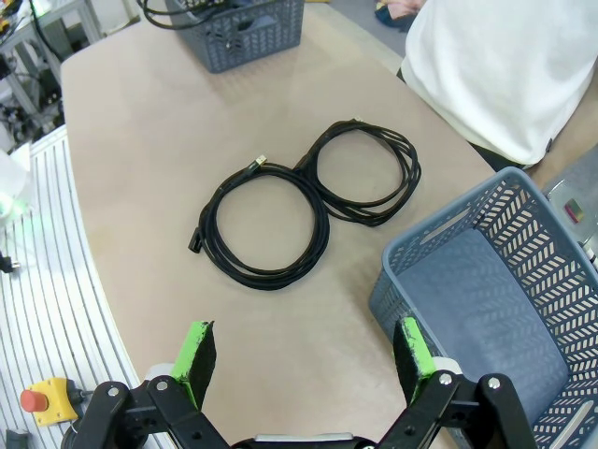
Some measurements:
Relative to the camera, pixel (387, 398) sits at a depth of 34 centimetres.
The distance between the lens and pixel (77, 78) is 60 centimetres.
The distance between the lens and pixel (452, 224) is 36 centimetres.
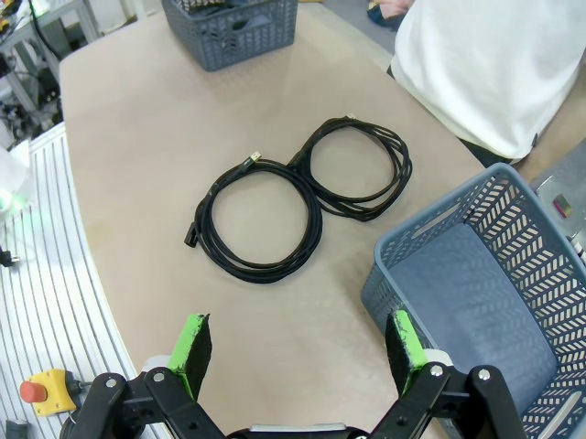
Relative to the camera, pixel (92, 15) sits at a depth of 111 centimetres.
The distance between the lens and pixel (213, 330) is 37 centimetres.
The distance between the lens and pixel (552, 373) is 33 centimetres.
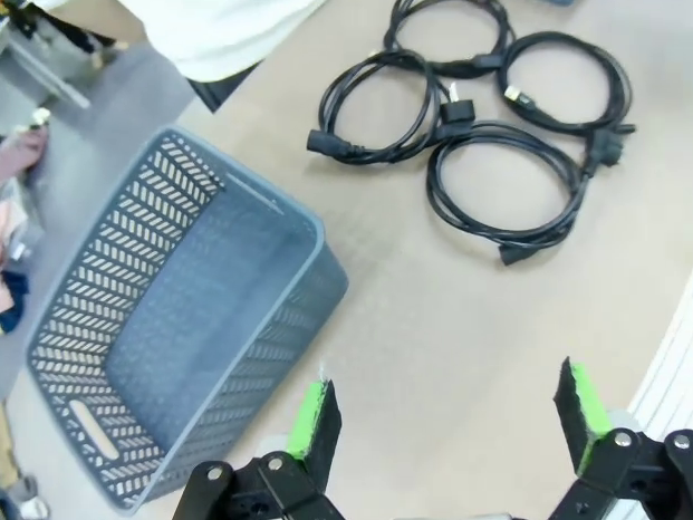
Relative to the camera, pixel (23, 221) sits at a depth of 165 centimetres.
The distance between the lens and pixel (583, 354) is 32 centimetres.
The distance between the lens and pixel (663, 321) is 31 centimetres.
